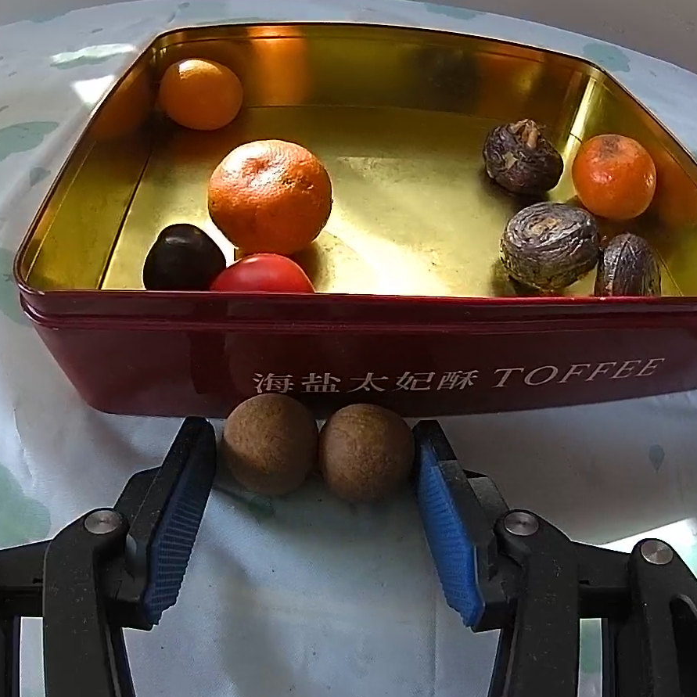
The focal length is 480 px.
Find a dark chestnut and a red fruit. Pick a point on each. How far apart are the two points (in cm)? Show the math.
Dark chestnut: pixel (182, 260), depth ≈ 14.1 cm
Red fruit: pixel (263, 274), depth ≈ 12.9 cm
Gap in the image plane ≈ 2.6 cm
Depth gap = 14.1 - 12.9 = 1.2 cm
Distance = sqrt(gap in the image plane^2 + depth gap^2) = sqrt(2.6^2 + 1.2^2) = 2.9 cm
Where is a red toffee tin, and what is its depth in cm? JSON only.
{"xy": [465, 346], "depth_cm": 10.6}
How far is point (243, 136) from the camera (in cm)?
22.3
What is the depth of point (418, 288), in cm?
16.5
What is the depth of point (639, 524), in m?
0.11
